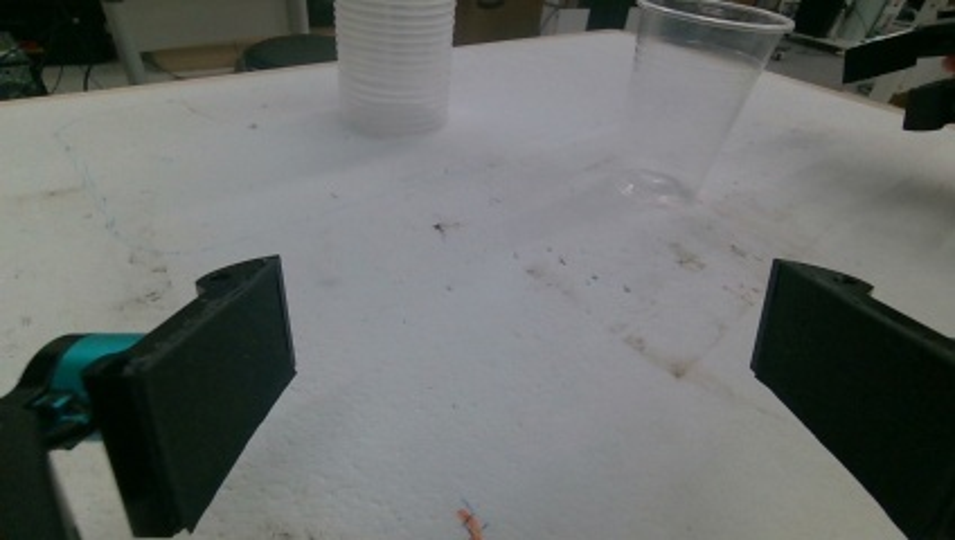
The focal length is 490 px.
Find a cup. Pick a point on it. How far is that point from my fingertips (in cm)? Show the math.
Where the fingertips would meet: at (519, 302), depth ≈ 11.4 cm
Cup: at (395, 32), depth ≈ 26.8 cm
Ahead = object depth − fingertip depth = 26.8 − 11.4 = 15.4 cm
Right of the fingertips ≈ -5.5 cm
Down from the fingertips ≈ -13.8 cm
Total distance = √(ahead² + right² + down²) = √(15.4² + (-5.5)² + (-13.8)²) = 21.4 cm
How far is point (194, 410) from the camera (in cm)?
6.3
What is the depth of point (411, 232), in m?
0.225
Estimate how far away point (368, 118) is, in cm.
29.9
